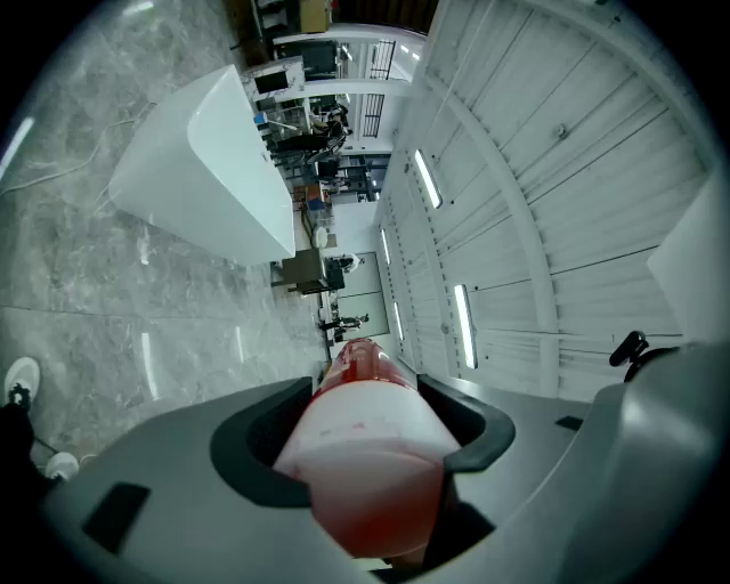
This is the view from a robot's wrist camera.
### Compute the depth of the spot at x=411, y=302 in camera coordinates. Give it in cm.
It's roughly 471.9 cm from the lens.

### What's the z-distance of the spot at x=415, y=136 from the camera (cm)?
Its depth is about 269.5 cm.

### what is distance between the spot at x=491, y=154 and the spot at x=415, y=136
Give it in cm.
Just about 226.1 cm.

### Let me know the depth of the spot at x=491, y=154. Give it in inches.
It's about 49.9 in away.

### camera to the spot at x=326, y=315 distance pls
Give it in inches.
I'd say 212.9 in.

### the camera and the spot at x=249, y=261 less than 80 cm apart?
no

